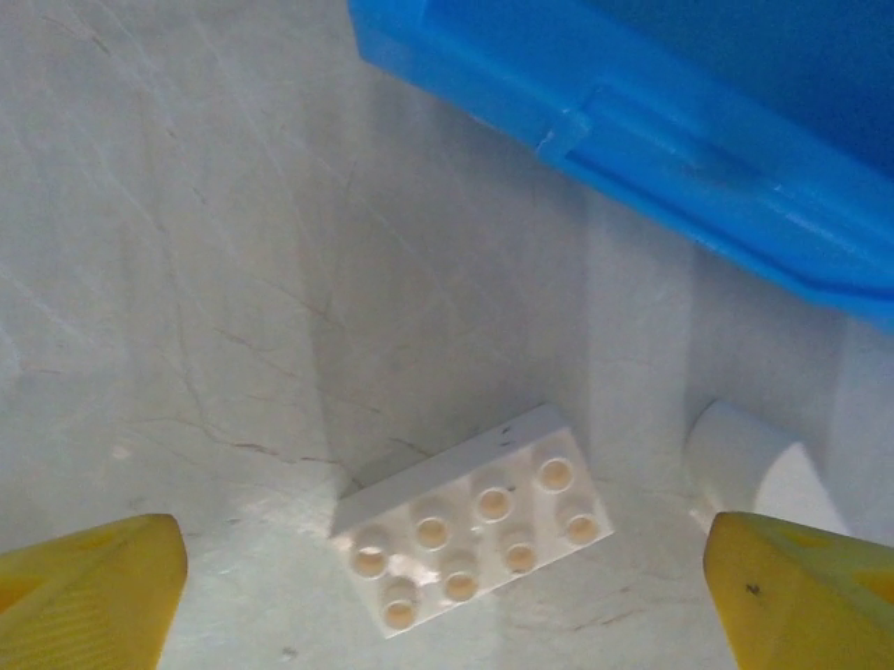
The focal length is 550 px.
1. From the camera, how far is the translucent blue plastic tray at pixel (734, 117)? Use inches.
Approximately 3.3 in.
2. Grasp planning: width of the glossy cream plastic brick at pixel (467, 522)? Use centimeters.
Approximately 3.5 cm.
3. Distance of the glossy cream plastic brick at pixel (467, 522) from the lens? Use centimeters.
Approximately 13.1 cm.
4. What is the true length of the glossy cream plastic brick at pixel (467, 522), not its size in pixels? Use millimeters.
Approximately 62 mm.
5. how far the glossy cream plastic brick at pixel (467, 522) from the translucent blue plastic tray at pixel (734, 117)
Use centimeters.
Approximately 10.0 cm.
